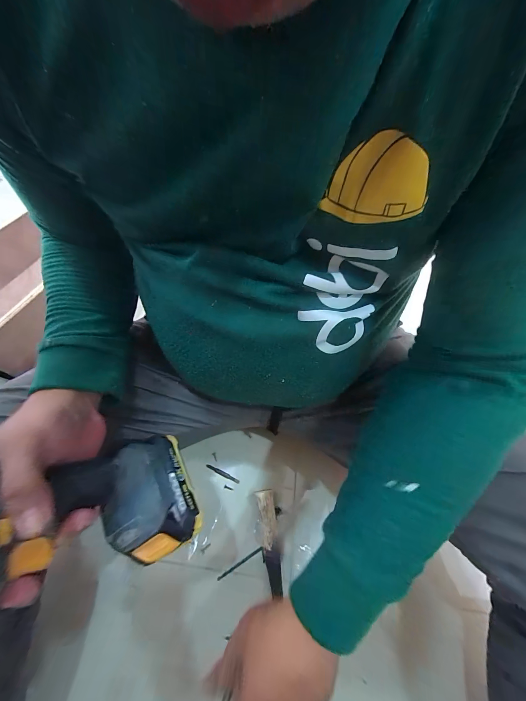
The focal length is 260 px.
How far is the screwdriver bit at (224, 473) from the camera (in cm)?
45.1
